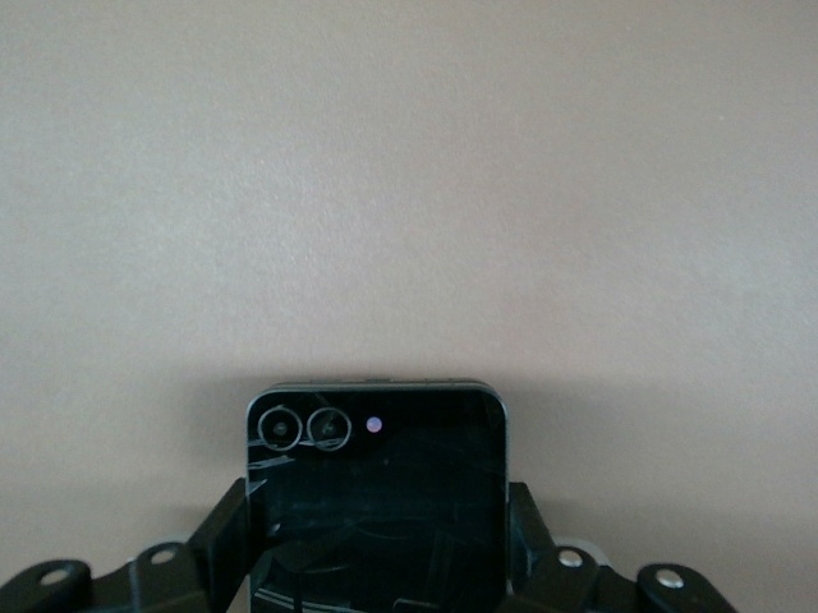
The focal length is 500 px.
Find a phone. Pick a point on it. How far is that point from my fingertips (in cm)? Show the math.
Where the fingertips would meet: at (381, 499), depth ≈ 16.4 cm
Phone: at (378, 479), depth ≈ 13.3 cm
Forward = object depth − fingertip depth = 13.3 − 16.4 = -3.1 cm
Right of the fingertips ≈ 0.1 cm
Down from the fingertips ≈ -1.7 cm
Total distance = √(forward² + right² + down²) = √((-3.1)² + 0.1² + (-1.7)²) = 3.5 cm
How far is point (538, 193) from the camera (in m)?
0.177
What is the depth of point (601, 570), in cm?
10.7
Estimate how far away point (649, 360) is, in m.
0.179
